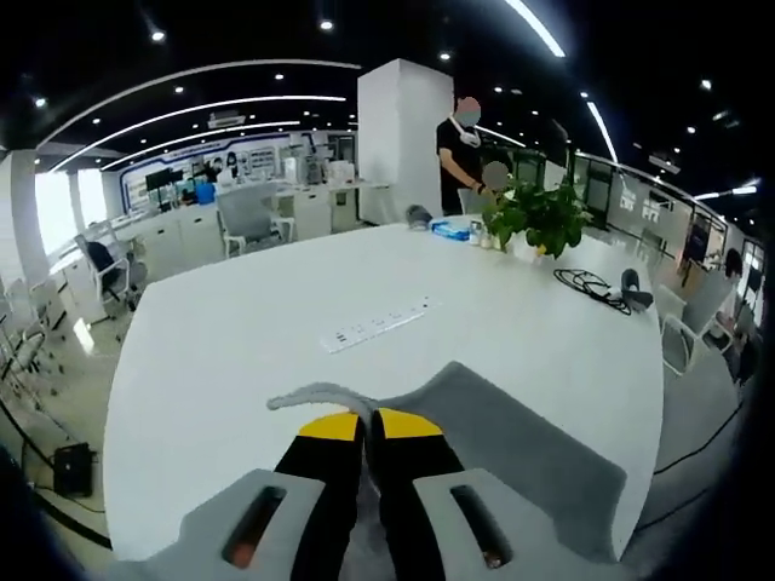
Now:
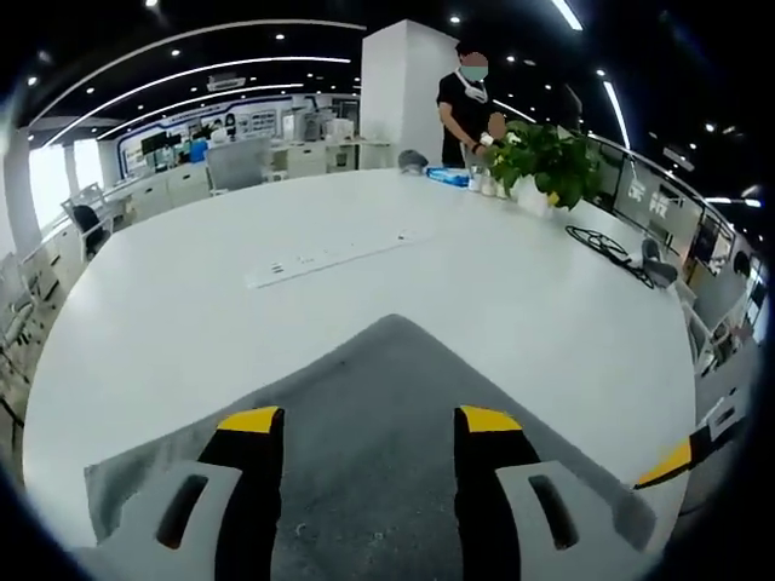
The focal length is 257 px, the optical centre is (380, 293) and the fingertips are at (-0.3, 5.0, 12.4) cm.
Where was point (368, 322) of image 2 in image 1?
[437, 370]
